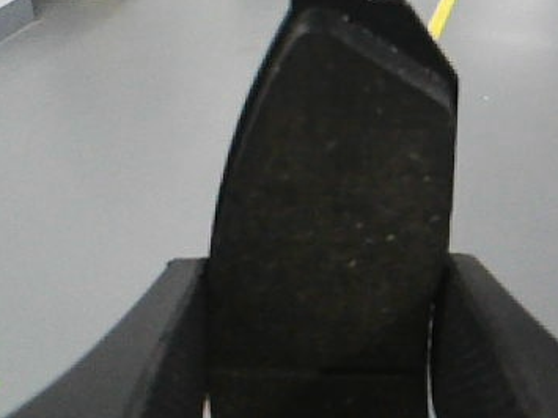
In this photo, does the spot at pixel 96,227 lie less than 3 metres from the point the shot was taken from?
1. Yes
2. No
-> 1
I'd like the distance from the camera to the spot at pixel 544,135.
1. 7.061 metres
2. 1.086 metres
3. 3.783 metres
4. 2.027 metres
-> 4
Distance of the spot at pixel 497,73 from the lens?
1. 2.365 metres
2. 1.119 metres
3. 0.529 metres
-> 1
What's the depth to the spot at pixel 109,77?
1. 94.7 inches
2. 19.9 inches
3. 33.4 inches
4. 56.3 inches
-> 1
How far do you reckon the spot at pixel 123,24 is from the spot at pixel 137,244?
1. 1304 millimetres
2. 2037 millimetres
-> 1
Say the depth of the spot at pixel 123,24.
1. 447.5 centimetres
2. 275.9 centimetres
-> 2
